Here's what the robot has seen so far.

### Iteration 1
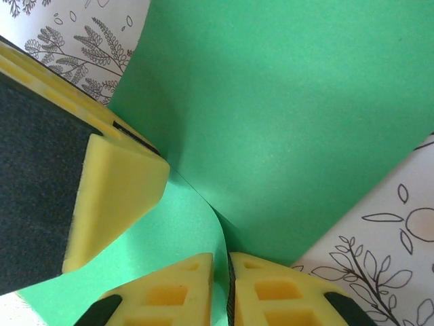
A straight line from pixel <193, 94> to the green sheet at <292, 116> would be 4 centimetres long.

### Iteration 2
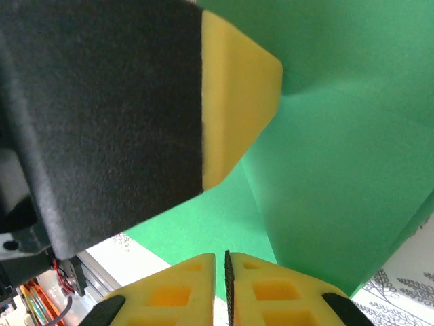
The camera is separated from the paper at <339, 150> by 8 centimetres.
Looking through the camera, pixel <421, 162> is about 7 centimetres away.
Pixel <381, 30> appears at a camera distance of 6 centimetres.
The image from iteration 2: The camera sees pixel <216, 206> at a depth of 12 centimetres.
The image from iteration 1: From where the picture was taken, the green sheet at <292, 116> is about 8 centimetres away.

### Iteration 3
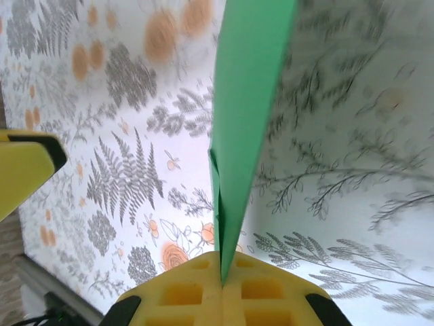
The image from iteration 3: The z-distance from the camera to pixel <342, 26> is 13 centimetres.
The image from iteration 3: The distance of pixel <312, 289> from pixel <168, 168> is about 18 centimetres.
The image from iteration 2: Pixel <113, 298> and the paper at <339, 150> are 7 centimetres apart.
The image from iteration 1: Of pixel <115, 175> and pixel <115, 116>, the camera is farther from pixel <115, 116>.
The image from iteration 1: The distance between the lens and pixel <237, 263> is 8 centimetres.
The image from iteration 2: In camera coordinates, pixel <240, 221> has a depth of 12 centimetres.
